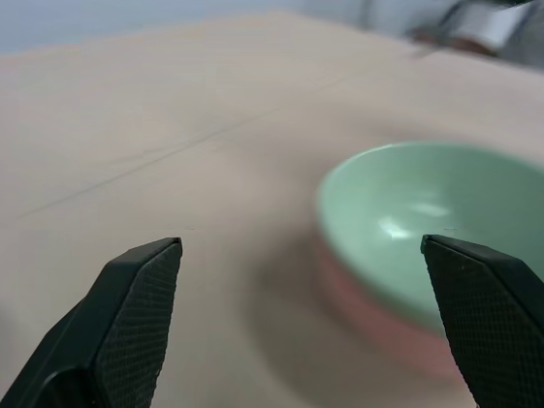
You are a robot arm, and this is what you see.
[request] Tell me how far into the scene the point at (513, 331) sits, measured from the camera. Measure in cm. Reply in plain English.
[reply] The depth is 6.6 centimetres.
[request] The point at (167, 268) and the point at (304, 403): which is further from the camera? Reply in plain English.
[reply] That would be the point at (304, 403).
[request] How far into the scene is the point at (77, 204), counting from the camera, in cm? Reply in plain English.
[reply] I'd say 29.4 centimetres.
